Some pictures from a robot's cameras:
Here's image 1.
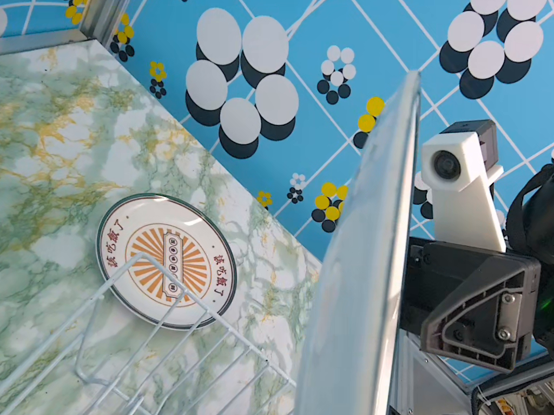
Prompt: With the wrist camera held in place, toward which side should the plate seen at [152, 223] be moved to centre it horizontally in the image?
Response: right

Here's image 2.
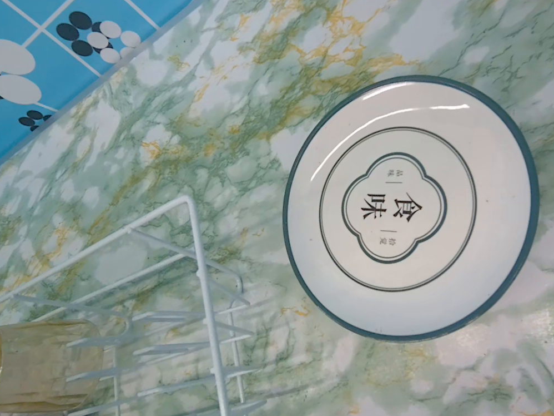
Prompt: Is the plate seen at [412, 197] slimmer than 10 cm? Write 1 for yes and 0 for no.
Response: 0

